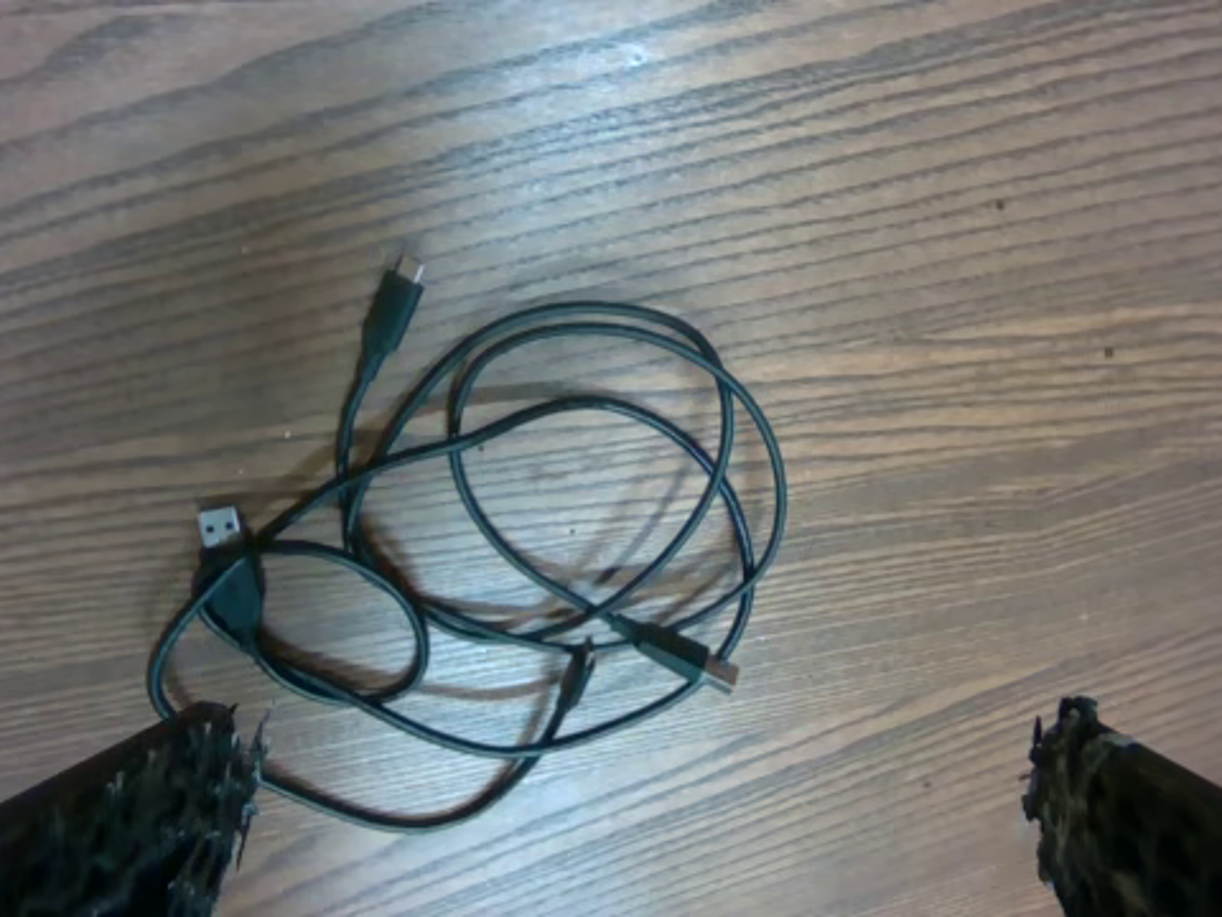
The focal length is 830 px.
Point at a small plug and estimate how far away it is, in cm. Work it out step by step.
Pixel: (681, 653)
Endpoints: (606, 617), (735, 682)
Span in the image = sqrt((735 - 606)^2 + (682 - 617)^2) = 144 px
Actual span: about 5.3 cm
Depth = focal length * actual span / span in the image = 830 * 5.3 / 144 = 30.5 cm
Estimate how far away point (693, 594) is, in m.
0.32
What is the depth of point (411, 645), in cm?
30.2
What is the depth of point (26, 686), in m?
0.27
